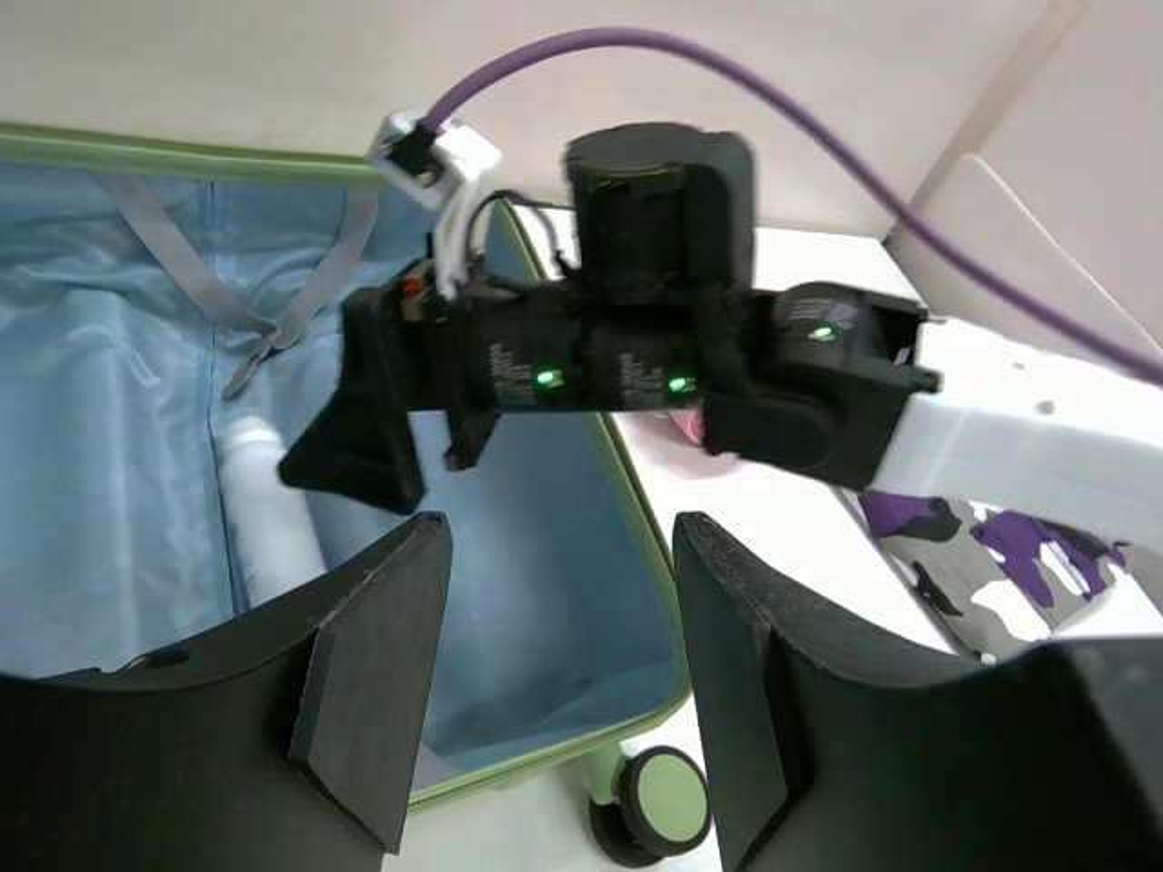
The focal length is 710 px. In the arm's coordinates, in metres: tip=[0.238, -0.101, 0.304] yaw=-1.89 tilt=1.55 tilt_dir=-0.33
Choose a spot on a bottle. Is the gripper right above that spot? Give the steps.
Bottle: pixel (268, 516)
Where the gripper would land: (394, 803)
Offset right in the image: about -0.098 m
Offset up in the image: about 0.144 m
Image right, in the arm's axes = (cos(yaw), sin(yaw)) = (cos(-1.89), sin(-1.89)) = (-0.314, -0.949)
Image up, in the arm's axes = (-sin(yaw), cos(yaw)) = (0.949, -0.314)
Move = offset right * image right + offset up * image up = -0.098 * (-0.314, -0.949) + 0.144 * (0.949, -0.314) = (0.167, 0.048) m
New position = tip + move = (0.238, -0.101) + (0.167, 0.048) = (0.405, -0.053) m
Distance to move = sqrt(0.167^2 + 0.048^2) = 0.174 m
Lined up (within 0.02 m)? 0.174 >= 0.02, so no
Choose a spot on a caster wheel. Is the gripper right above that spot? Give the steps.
Caster wheel: pixel (656, 822)
Where the gripper would land: (394, 803)
Offset right in the image: about 0.134 m
Offset up in the image: about -0.007 m
Image right, in the arm's axes = (cos(yaw), sin(yaw)) = (cos(-1.89), sin(-1.89)) = (-0.314, -0.949)
Image up, in the arm's axes = (-sin(yaw), cos(yaw)) = (0.949, -0.314)
Move = offset right * image right + offset up * image up = 0.134 * (-0.314, -0.949) + (-0.007) * (0.949, -0.314) = (-0.049, -0.125) m
New position = tip + move = (0.238, -0.101) + (-0.049, -0.125) = (0.189, -0.226) m
Distance to move = sqrt((-0.049)^2 + (-0.125)^2) = 0.134 m
Lined up (within 0.02 m)? 0.134 >= 0.02, so no
